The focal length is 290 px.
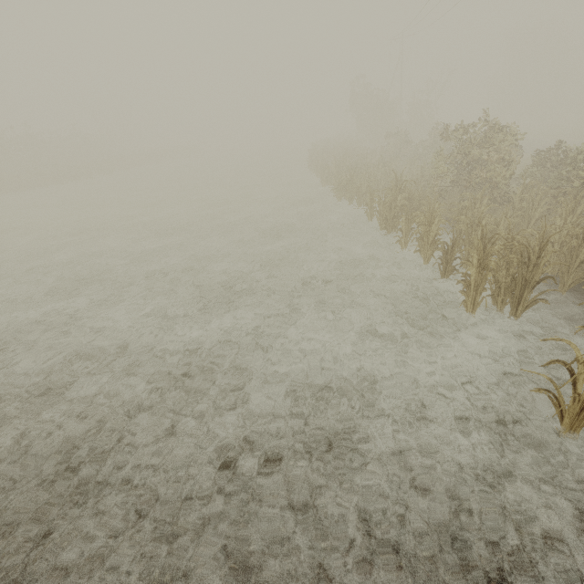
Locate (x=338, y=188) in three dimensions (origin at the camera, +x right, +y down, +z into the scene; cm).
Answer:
(241, -541, 1524)

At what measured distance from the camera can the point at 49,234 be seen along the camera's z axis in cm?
1499

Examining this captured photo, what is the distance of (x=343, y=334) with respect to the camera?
20.2 feet

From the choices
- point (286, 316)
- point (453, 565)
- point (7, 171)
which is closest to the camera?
point (453, 565)

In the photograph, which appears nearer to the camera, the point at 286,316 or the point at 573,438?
the point at 573,438

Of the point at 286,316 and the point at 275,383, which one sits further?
the point at 286,316

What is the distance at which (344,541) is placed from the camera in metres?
3.12

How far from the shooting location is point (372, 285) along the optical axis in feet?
26.0

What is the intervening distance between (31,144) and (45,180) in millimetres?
10344

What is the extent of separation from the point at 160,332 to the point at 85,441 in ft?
8.60

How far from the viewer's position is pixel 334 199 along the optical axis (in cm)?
1680

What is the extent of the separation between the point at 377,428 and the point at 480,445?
1336mm

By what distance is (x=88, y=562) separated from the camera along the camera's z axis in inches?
123

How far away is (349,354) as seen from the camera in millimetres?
5617

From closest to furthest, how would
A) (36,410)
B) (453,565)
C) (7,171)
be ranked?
(453,565)
(36,410)
(7,171)

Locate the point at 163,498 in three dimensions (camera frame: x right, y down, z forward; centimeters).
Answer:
(-159, 256, 362)

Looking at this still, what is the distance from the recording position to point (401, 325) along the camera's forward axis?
6.31 metres

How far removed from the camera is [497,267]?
6180mm

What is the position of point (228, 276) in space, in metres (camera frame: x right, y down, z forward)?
(-1.96, -0.49, 9.01)

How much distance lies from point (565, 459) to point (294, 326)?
15.2 feet

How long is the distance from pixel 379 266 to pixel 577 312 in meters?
4.47

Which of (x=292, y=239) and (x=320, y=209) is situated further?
(x=320, y=209)
